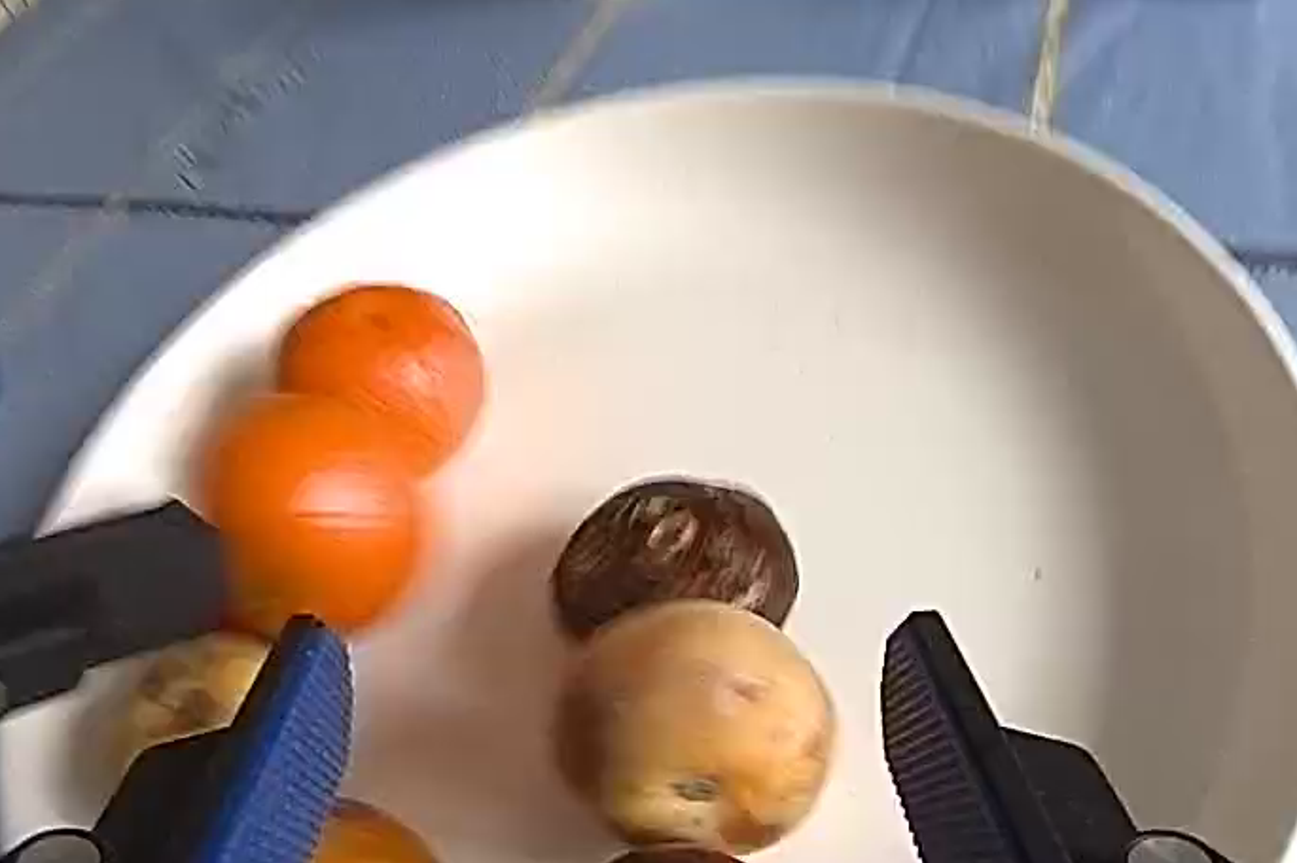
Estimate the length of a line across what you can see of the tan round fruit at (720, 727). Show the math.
Physical span ~ 4.1 cm
Endpoints: (559, 713), (834, 737)
Apparent span = sqrt((834 - 559)**2 + (737 - 713)**2) = 276 px
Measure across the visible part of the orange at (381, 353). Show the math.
Physical span ~ 4.1 cm
Endpoints: (310, 311), (478, 412)
Apparent span = sqrt((478 - 310)**2 + (412 - 311)**2) = 196 px
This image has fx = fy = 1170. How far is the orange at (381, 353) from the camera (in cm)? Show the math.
Distance from the camera = focal length * physical span / apparent span = 1170 * 4.1 / 196 = 24.5 cm
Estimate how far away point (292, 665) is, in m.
0.109
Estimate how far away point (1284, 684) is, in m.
0.150
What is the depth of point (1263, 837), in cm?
13.1
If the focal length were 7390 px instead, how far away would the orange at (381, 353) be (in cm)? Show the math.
Distance from the camera = focal length * physical span / apparent span = 7390 * 4.1 / 196 = 154.6 cm
